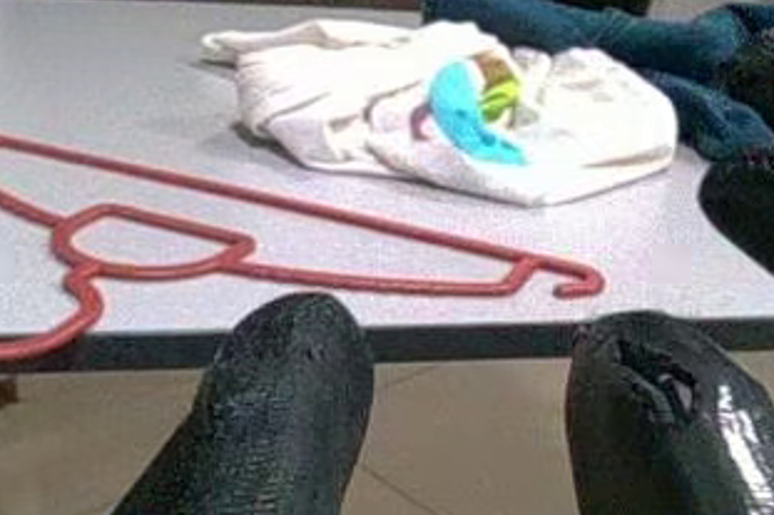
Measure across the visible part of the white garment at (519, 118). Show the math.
Actual size ≈ 25.8 cm
Opposite edges: (238, 69), (674, 145)
Size in the image = √((674 - 238)² + (145 - 69)²) = 443 px
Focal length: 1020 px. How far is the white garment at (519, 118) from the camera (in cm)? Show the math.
Distance = focal length · actual size / size in the image = 1020 · 25.8 / 443 = 59.4 cm
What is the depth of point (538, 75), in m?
0.613
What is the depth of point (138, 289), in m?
0.405
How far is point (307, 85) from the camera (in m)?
0.574
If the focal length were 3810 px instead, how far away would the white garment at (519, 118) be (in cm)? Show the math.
Distance = focal length · actual size / size in the image = 3810 · 25.8 / 443 = 221.9 cm
